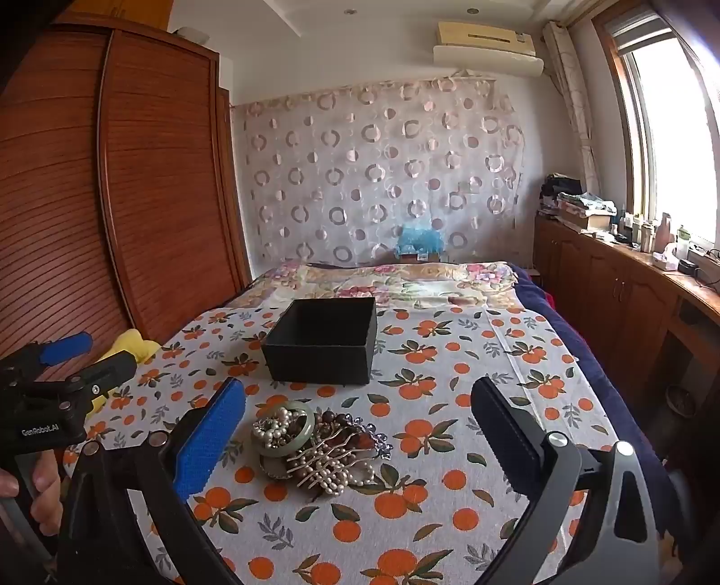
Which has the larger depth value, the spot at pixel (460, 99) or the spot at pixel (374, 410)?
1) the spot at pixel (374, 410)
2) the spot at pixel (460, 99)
2
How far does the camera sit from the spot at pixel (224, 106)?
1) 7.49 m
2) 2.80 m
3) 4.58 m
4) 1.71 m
4
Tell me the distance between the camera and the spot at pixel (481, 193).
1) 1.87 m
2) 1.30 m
1
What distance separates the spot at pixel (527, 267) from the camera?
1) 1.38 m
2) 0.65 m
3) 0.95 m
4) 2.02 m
4
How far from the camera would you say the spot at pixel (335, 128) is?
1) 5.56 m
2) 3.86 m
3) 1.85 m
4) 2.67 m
3
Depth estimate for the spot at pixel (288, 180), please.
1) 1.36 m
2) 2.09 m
2
